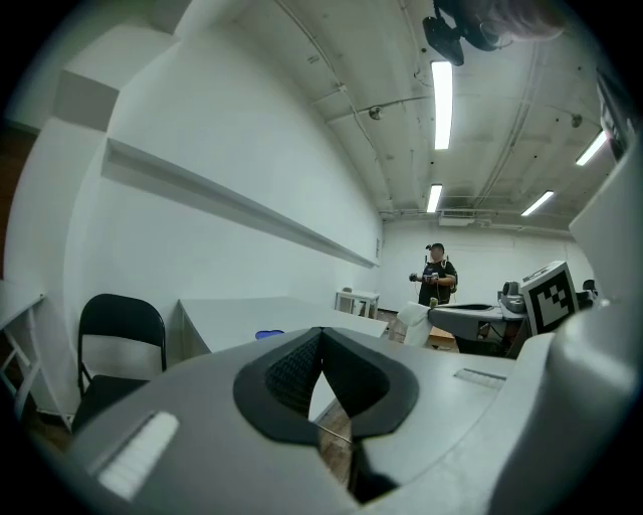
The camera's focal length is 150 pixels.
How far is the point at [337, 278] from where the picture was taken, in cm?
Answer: 236.3 cm
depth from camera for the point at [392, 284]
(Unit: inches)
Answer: 166.1 in
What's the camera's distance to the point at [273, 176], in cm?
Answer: 108.7 cm
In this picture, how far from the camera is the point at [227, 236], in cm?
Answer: 95.3 cm
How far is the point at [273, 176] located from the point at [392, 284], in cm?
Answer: 428.7 cm
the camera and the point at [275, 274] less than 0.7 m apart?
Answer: no
